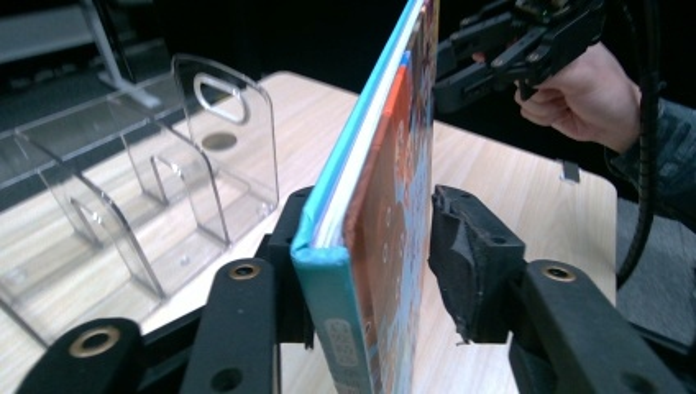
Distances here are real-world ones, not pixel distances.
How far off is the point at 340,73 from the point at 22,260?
1.263m

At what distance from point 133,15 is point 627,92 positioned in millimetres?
2593

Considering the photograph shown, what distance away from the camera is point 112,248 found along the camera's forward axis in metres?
0.362

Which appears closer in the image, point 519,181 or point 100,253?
point 100,253

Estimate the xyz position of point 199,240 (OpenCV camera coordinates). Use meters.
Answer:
(-0.157, 0.046, 0.376)

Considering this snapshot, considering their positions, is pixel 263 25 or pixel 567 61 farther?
pixel 263 25

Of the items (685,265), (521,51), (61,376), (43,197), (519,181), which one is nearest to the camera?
(61,376)

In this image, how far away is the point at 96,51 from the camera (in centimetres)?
208.8

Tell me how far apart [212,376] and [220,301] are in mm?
17

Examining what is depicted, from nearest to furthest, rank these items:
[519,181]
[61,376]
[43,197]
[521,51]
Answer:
[61,376]
[521,51]
[43,197]
[519,181]

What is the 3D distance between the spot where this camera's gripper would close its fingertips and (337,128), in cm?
46.4

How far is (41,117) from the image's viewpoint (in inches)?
65.09

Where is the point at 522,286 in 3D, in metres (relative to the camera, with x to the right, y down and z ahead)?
(0.035, 0.018, 0.070)

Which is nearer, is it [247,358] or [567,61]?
[247,358]

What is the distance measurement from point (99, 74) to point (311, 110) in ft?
6.593

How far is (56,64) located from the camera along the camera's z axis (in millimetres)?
1948

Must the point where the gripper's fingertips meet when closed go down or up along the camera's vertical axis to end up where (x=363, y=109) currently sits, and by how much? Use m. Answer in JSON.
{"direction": "up", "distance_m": 0.027}

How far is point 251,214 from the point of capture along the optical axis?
1.343 ft

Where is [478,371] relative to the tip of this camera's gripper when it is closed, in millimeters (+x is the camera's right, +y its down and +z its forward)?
(98, 136, 178)

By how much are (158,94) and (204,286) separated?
0.701 ft

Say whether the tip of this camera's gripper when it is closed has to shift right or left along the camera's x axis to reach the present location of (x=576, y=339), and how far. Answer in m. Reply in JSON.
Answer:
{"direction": "right", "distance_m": 0.024}

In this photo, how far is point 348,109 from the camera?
611 mm

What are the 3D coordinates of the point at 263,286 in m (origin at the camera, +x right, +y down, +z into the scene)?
(-0.016, 0.017, 0.066)

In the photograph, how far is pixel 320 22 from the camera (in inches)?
53.65

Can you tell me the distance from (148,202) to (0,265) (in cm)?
13.8

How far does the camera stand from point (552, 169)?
519 mm

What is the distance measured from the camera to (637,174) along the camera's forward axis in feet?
1.034
